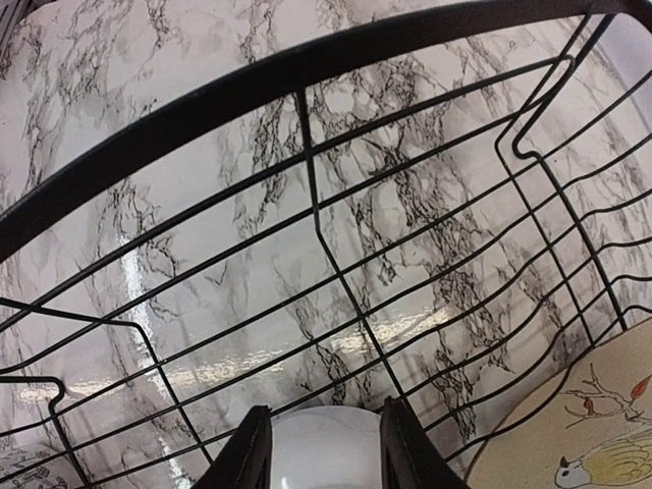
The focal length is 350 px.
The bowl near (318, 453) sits 19.0 cm from the camera.
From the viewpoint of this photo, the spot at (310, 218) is 22.4 cm away.
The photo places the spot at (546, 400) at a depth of 17.4 cm.
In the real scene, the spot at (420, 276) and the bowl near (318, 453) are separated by 12.9 cm, point to point.
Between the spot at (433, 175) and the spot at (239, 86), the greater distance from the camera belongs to the spot at (433, 175).
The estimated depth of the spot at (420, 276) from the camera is 21.6 cm.
